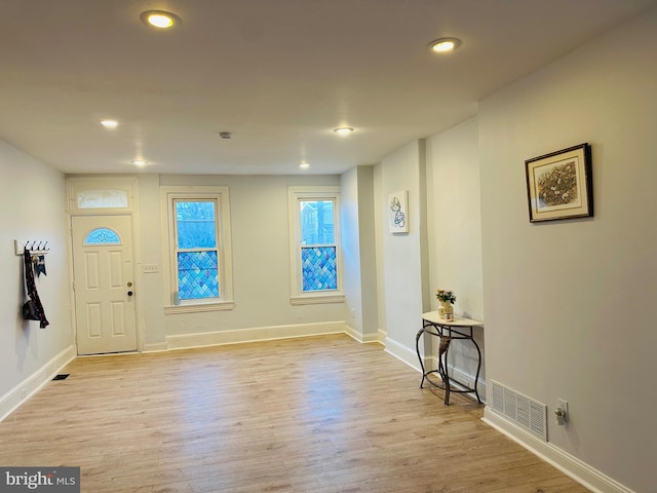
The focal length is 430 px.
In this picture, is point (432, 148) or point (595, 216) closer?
point (595, 216)

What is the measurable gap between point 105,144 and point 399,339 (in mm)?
3811

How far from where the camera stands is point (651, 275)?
2047 mm

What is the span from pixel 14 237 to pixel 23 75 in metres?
2.29

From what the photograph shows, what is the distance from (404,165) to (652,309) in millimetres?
3127

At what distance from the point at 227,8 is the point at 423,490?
8.77 feet

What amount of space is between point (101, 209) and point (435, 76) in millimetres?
4884

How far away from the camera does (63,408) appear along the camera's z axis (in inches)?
155

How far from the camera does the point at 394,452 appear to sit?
2928mm

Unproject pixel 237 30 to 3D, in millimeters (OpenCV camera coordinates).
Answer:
(-426, -1012, 2023)

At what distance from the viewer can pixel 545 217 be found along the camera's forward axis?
263 cm

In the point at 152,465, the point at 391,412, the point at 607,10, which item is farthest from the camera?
the point at 391,412

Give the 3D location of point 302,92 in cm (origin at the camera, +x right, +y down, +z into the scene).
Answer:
(-18, -104, 292)

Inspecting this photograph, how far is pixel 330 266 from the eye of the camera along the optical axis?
6.77 meters

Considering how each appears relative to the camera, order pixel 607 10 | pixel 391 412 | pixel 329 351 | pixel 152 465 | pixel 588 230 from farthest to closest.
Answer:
1. pixel 329 351
2. pixel 391 412
3. pixel 152 465
4. pixel 588 230
5. pixel 607 10

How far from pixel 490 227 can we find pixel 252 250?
398cm

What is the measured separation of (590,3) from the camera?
191cm

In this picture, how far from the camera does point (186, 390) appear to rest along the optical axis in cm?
430

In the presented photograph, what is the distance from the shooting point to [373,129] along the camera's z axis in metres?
4.03

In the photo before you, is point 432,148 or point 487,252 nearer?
point 487,252

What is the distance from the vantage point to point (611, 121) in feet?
7.27

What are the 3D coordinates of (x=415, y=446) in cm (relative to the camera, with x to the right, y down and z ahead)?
(60, 139, 301)

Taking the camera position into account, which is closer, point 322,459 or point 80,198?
point 322,459
